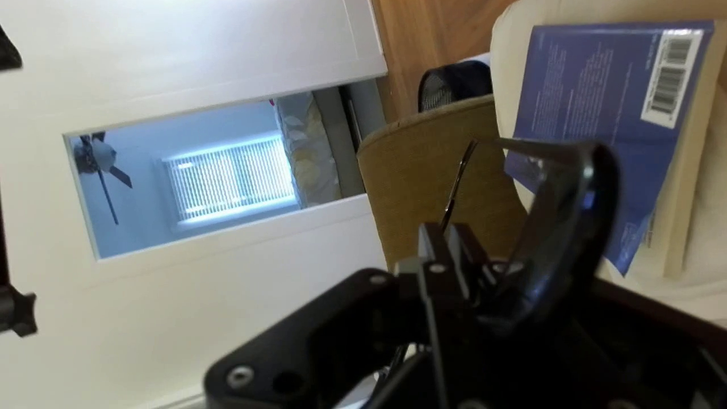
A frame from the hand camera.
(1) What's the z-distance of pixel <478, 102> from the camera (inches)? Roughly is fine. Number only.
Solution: 27
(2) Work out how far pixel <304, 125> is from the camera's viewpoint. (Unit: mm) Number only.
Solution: 2816
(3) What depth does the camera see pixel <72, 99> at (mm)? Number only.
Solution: 2347
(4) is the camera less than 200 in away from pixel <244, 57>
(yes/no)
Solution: Yes.
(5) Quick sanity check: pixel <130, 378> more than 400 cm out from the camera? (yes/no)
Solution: No.
